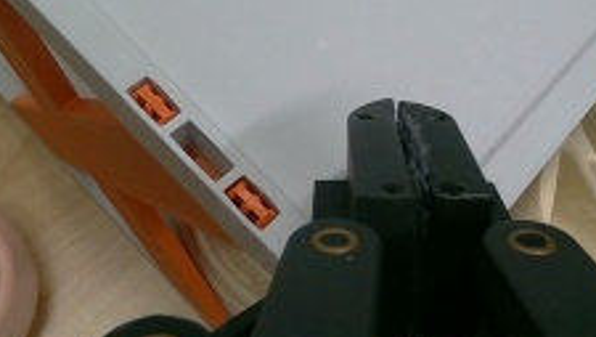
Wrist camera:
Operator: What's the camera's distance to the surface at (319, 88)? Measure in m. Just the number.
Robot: 0.114
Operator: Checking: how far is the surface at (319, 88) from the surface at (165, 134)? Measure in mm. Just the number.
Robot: 31
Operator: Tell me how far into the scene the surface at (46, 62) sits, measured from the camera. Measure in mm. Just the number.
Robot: 162
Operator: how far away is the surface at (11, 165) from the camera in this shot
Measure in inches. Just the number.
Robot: 10.8
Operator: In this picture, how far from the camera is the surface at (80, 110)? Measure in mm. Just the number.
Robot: 162
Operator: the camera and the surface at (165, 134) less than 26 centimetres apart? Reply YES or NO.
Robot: YES
